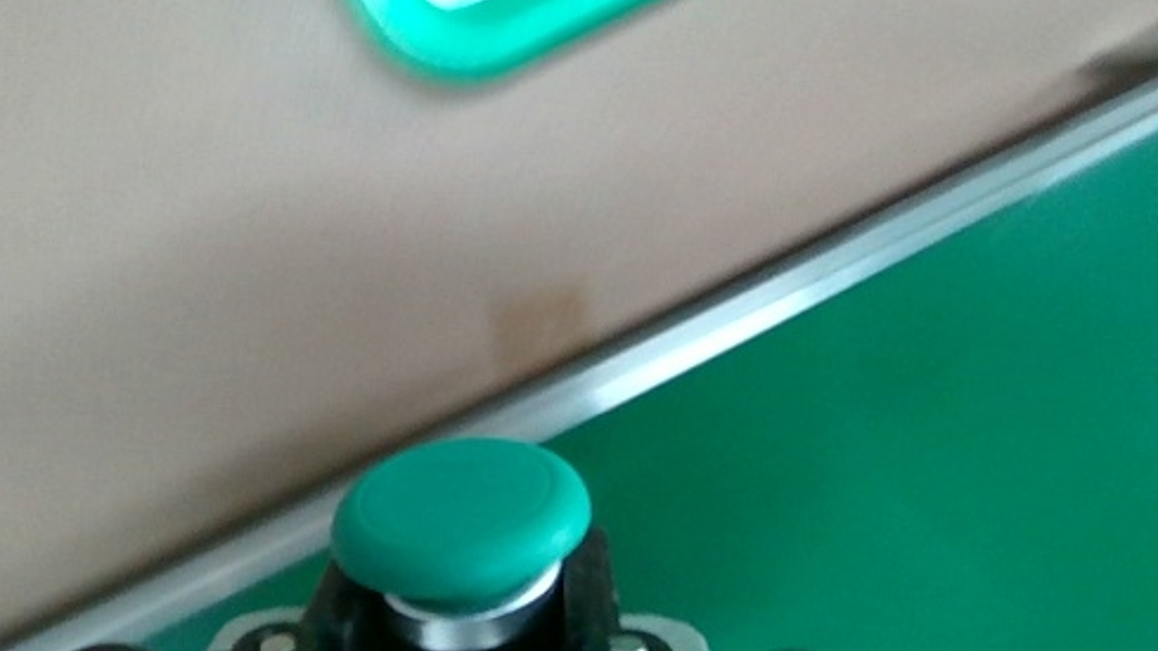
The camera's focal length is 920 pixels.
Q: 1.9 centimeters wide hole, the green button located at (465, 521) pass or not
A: no
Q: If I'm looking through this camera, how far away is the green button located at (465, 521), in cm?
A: 13.4 centimeters
